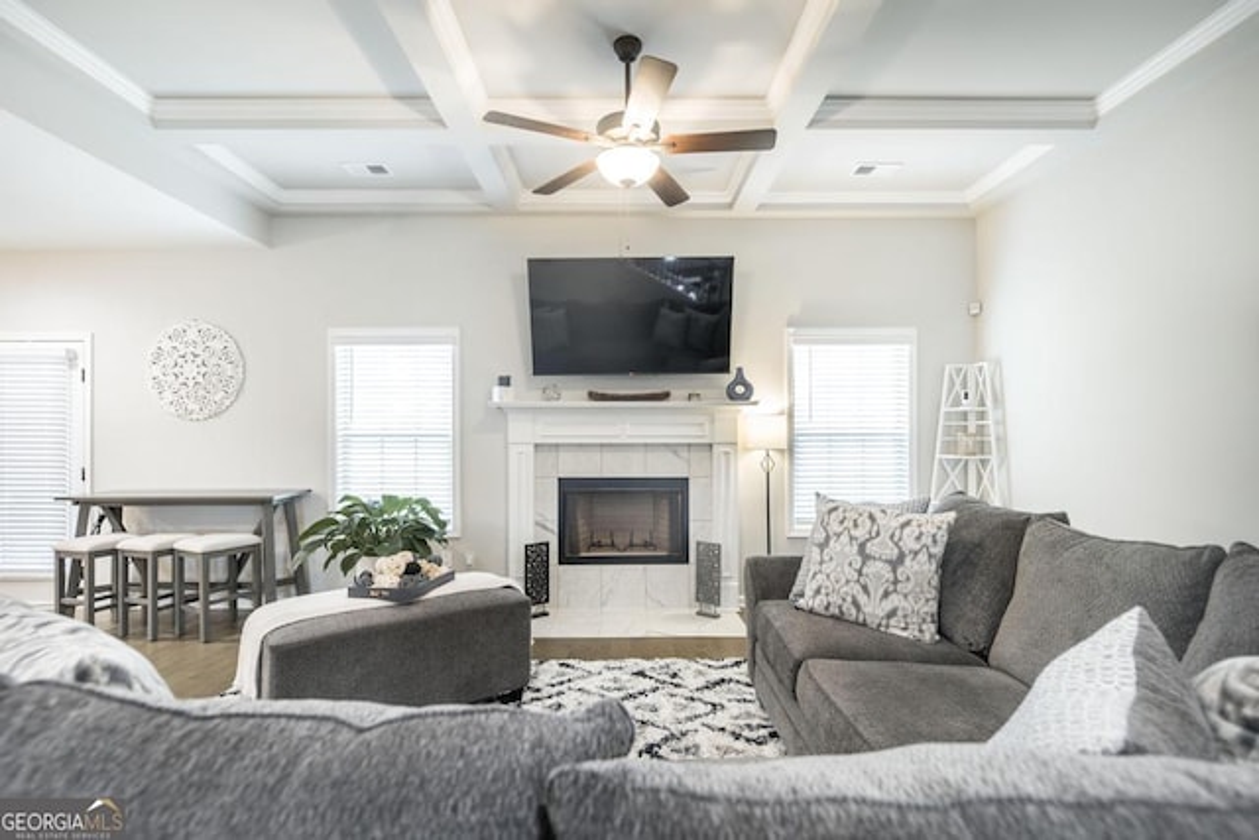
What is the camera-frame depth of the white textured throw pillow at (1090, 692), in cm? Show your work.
Edge pixels: (987, 743), (1220, 753)
Physical size across the view: about 28.7 cm
Size in pixels = sqrt((1220 - 987)^2 + (753 - 743)^2) = 233 px
Focal length: about 640 px
Distance = focal length * physical size / size in pixels = 640 * 28.7 / 233 = 78.8 cm
